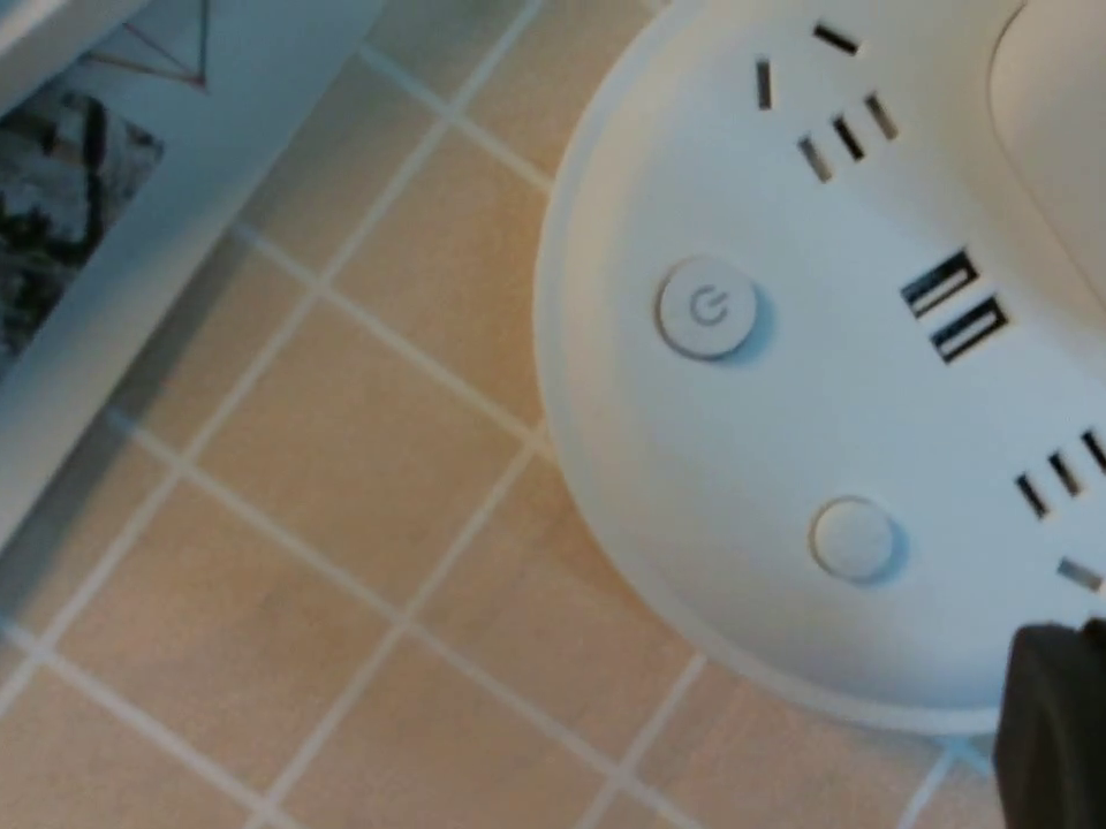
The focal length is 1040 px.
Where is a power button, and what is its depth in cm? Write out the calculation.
Pixel: (707, 295)
Edge pixels: (663, 288), (751, 332)
Size in pixels = √((751 − 663)² + (332 − 288)²) = 98 px
Actual size ≈ 1.5 cm
Distance from the camera = focal length × actual size ÷ size in pixels = 1040 × 1.5 ÷ 98 = 15.9 cm
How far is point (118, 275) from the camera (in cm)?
18.5
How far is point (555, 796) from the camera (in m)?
0.187
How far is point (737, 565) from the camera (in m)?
0.161
